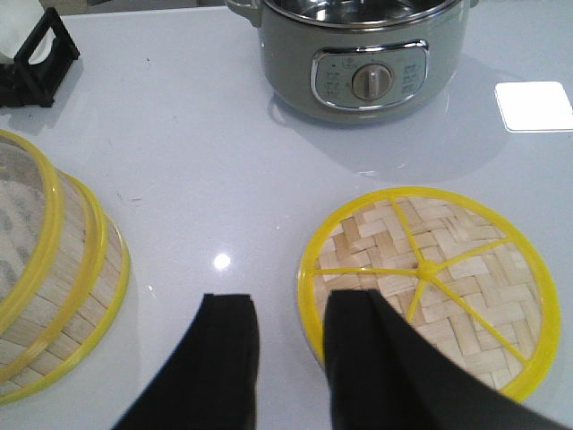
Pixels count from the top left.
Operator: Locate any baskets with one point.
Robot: (49, 279)
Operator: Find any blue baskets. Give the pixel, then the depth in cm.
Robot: No blue baskets visible.
